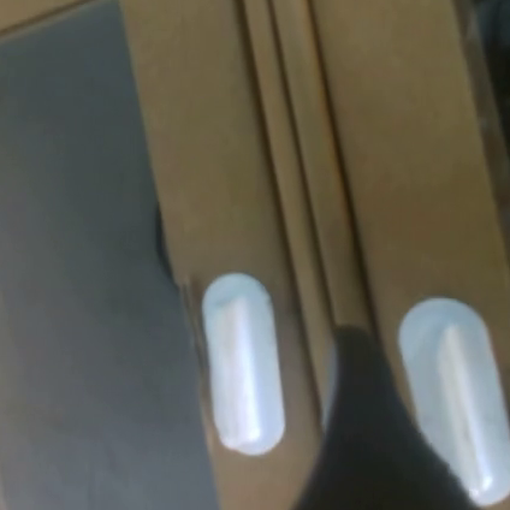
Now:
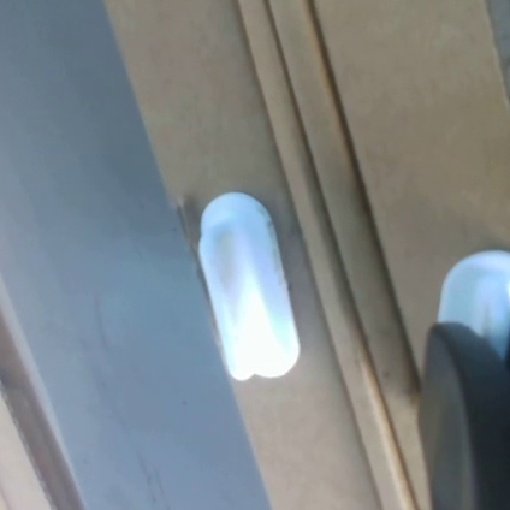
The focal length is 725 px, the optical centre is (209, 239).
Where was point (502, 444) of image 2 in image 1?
on the gripper
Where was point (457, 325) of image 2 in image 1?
moved
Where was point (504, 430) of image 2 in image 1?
on the gripper
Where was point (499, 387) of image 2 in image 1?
on the gripper
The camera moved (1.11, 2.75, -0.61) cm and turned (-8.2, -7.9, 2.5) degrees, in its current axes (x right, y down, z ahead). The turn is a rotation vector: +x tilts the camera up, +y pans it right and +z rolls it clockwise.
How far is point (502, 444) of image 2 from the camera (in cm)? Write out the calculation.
In image 1: it moves with the camera, so can't triangulate
Depth by eye ≈ 7.8 cm
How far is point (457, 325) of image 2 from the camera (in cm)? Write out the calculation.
In image 1: it moved, so can't triangulate
Depth by eye ≈ 11.5 cm
